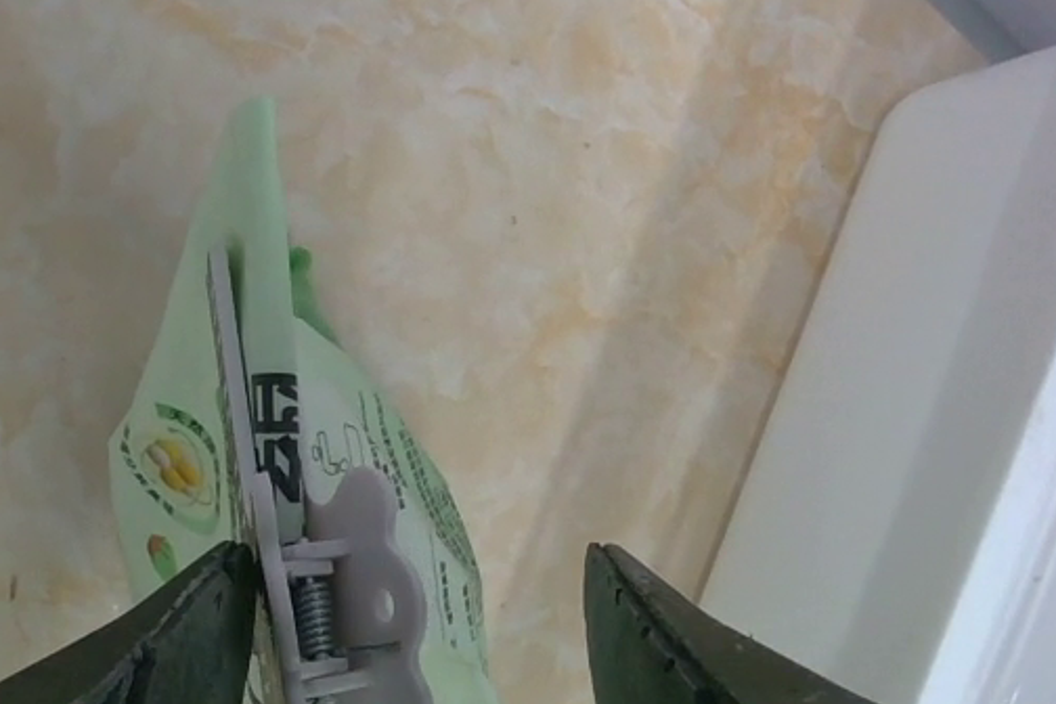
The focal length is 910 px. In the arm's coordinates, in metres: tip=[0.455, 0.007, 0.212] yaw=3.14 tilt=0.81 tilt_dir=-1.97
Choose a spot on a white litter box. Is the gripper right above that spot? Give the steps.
White litter box: pixel (1006, 554)
Going straight down, the gripper lands at: (219, 434)
Error right in the picture ≈ 0.218 m
Error up in the picture ≈ -0.032 m
Picture right, in the arm's axes = (cos(yaw), sin(yaw)) = (cos(3.14), sin(3.14)) = (-1.000, 0.002)
Picture up, in the arm's axes = (-sin(yaw), cos(yaw)) = (-0.002, -1.000)
Move = error right × picture right + error up × picture up = 0.218 × (-1.000, 0.002) + (-0.032) × (-0.002, -1.000) = (-0.218, 0.032) m
Goal = tip + move = (0.455, 0.007) + (-0.218, 0.032) = (0.237, 0.039) m
Distance to move = √((-0.218)² + 0.032²) = 0.220 m
Lined up (within 0.02 m)? 0.220 ≥ 0.02, so no
